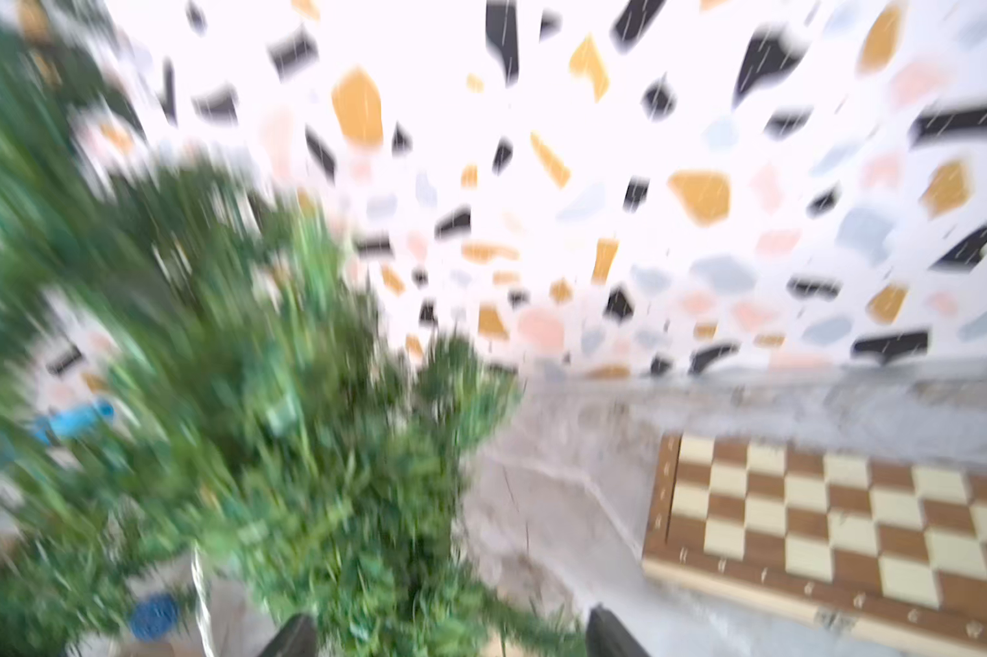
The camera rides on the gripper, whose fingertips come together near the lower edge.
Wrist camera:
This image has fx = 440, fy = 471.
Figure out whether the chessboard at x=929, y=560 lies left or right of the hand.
To center on the chessboard at x=929, y=560, the arm must translate right.
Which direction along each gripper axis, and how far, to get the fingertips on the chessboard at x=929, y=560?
The TCP reaches the chessboard at x=929, y=560 after a tool-frame translation of 31.4 centimetres to the right, 13.6 centimetres down and 14.9 centimetres forward.
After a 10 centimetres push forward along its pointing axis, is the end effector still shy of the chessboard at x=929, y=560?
Yes
